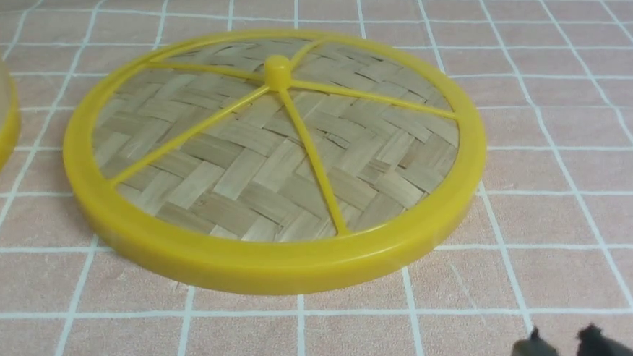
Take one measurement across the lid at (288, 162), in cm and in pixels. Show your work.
Real size ≈ 20.8 cm
Opposite edges: (66, 162), (483, 162)
Size in the image = 483 - 66 = 417 px
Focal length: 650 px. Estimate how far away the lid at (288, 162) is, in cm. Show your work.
Depth = focal length * real size / size in the image = 650 * 20.8 / 417 = 32.4 cm
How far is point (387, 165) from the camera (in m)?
0.32
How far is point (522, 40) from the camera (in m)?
0.46
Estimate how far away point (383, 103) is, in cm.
35.3
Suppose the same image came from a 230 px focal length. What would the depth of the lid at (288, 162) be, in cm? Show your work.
Depth = focal length * real size / size in the image = 230 * 20.8 / 417 = 11.5 cm
